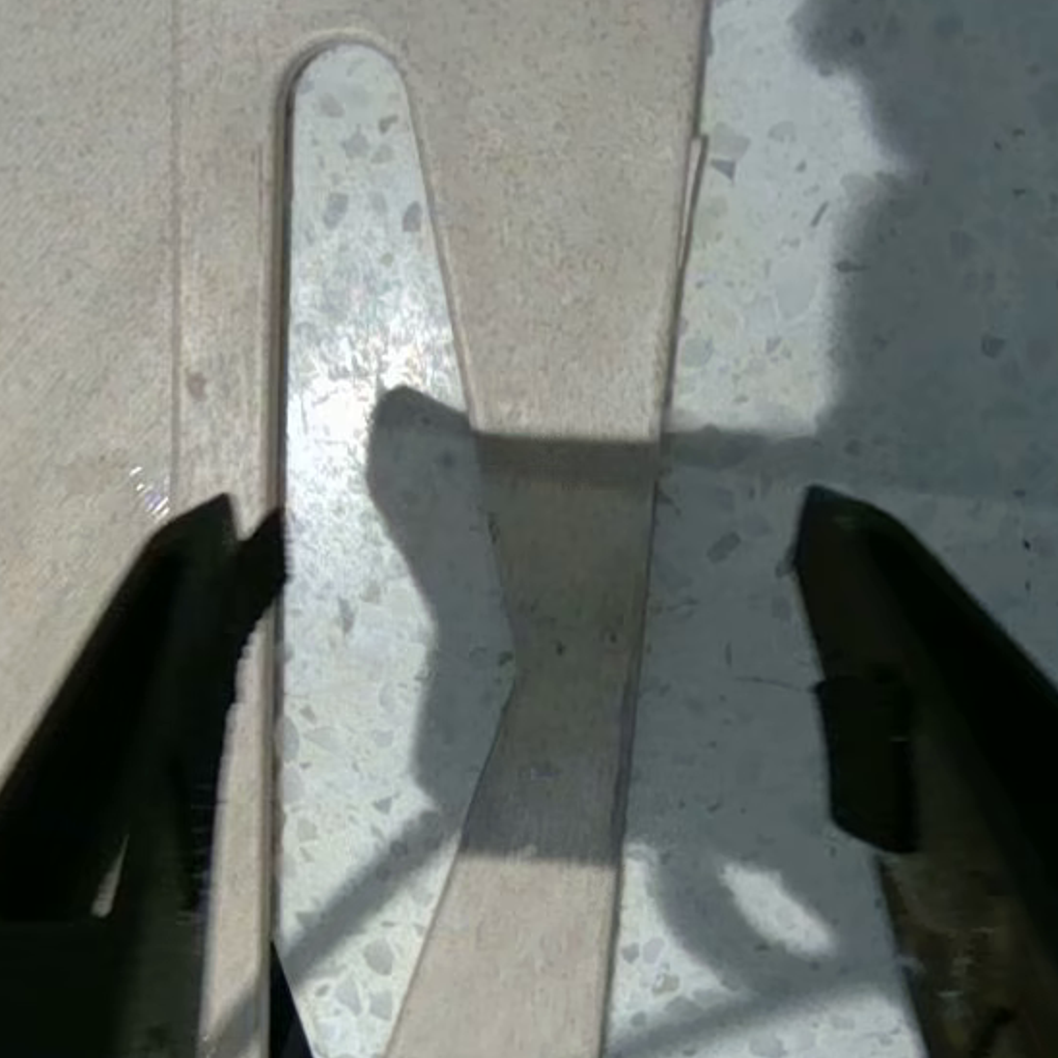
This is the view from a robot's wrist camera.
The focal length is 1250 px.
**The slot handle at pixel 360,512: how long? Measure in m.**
0.130 m

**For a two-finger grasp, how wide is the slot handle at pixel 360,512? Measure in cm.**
2.8 cm

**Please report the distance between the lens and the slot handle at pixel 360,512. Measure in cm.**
16.3 cm

